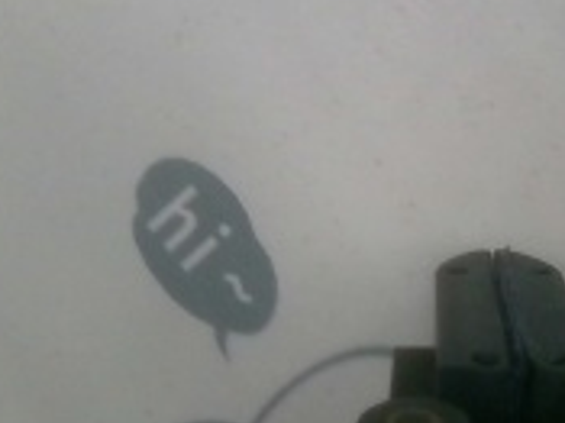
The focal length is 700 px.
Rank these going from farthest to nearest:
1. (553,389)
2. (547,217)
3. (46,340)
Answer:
(46,340) → (547,217) → (553,389)

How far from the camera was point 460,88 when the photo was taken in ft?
0.367

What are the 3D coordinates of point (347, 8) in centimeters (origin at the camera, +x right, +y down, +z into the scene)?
(1.1, -3.3, 11.8)

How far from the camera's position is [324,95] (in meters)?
0.118

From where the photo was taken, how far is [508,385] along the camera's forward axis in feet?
0.230

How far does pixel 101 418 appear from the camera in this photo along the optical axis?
12.3cm

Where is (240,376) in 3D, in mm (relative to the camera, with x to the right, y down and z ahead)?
(-6, 27, 118)

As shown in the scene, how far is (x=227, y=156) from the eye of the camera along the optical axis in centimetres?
12.1

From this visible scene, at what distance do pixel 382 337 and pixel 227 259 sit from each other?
2.9 centimetres

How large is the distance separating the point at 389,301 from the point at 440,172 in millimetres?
22

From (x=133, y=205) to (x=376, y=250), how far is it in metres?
0.042

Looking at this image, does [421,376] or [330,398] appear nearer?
[421,376]

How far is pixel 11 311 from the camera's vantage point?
5.09 inches

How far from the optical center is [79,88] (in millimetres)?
129

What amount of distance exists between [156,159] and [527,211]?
0.204ft

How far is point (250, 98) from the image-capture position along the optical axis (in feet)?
0.398

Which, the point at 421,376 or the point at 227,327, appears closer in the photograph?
the point at 421,376

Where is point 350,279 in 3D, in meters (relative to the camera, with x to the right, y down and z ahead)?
(0.011, 0.011, 0.114)

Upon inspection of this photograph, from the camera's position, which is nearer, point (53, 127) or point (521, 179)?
point (521, 179)

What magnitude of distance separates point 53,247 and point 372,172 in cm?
5.6

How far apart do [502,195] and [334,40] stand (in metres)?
0.038

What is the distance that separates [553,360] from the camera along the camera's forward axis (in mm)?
69

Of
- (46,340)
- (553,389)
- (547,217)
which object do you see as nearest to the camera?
(553,389)
